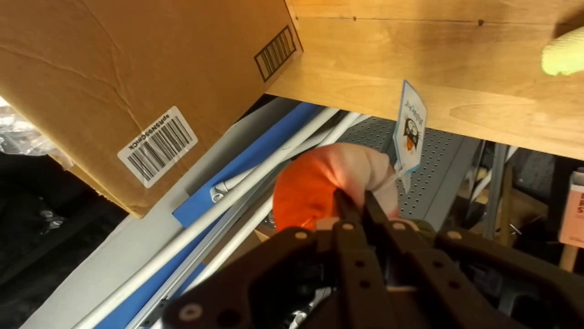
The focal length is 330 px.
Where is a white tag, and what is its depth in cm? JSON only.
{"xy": [159, 146], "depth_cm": 34.1}
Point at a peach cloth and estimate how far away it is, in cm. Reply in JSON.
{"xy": [343, 166], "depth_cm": 16.3}
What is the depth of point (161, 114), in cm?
33.6
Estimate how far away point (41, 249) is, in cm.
61.4
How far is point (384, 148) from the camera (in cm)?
99.4
